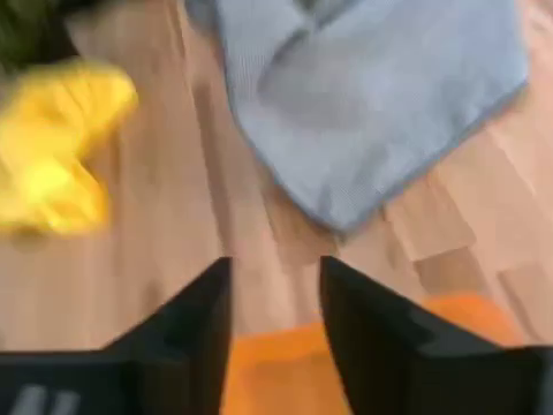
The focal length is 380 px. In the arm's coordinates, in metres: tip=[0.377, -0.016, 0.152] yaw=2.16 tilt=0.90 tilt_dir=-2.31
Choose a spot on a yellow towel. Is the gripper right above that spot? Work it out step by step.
Yellow towel: pixel (23, 188)
Going straight down, the gripper lands at: (332, 352)
Error right in the image ≈ -0.272 m
Error up in the image ≈ 0.155 m
Image right, in the arm's axes = (cos(yaw), sin(yaw)) = (cos(2.16), sin(2.16)) = (-0.556, 0.831)
Image up, in the arm's axes = (-sin(yaw), cos(yaw)) = (-0.831, -0.556)
Move = error right · image right + error up · image up = -0.272 · (-0.556, 0.831) + 0.155 · (-0.831, -0.556) = (0.022, -0.312) m
New position = tip + move = (0.377, -0.016) + (0.022, -0.312) = (0.399, -0.328) m
Distance to move = √(0.022² + (-0.312)²) = 0.313 m
Lined up (within 0.02 m)? 0.313 ≥ 0.02, so no
